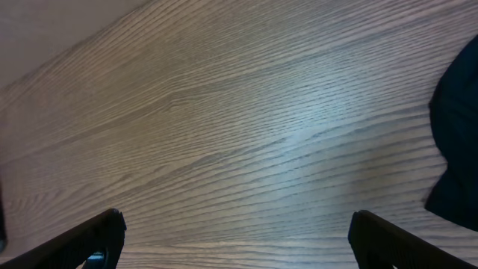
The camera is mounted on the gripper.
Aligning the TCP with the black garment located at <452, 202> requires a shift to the right.
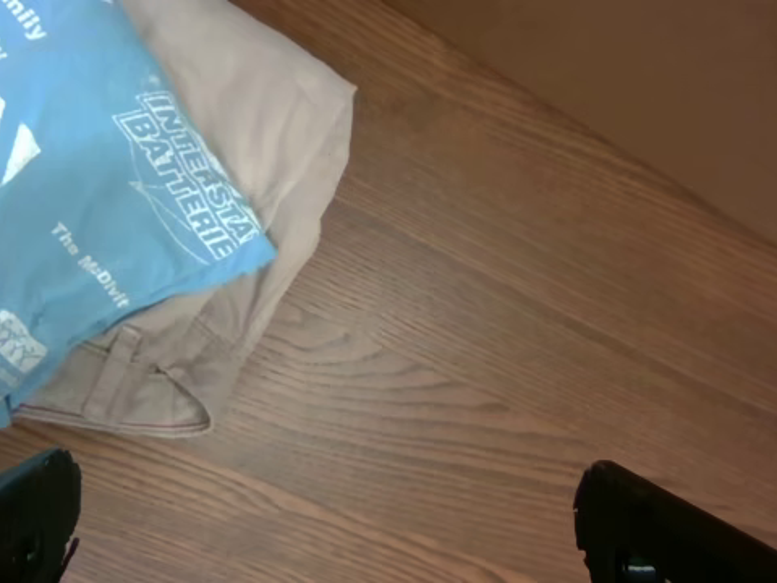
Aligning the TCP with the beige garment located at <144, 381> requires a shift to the left.
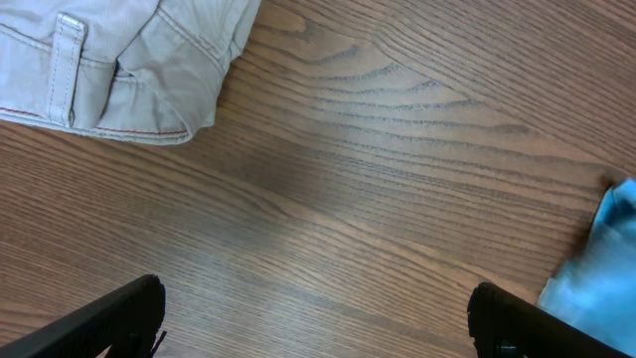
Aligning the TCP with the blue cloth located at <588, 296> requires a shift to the right.
